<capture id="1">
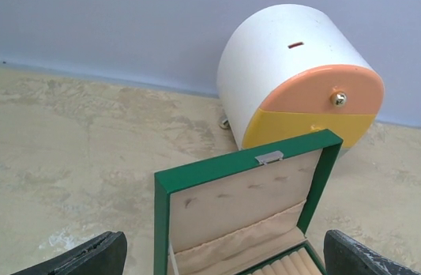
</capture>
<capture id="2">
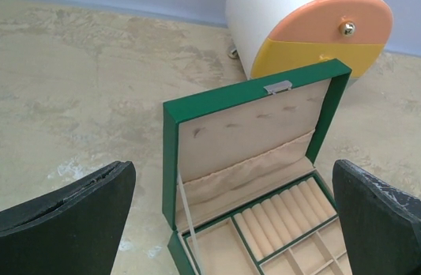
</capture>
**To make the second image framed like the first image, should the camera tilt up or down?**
up

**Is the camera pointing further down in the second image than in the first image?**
yes

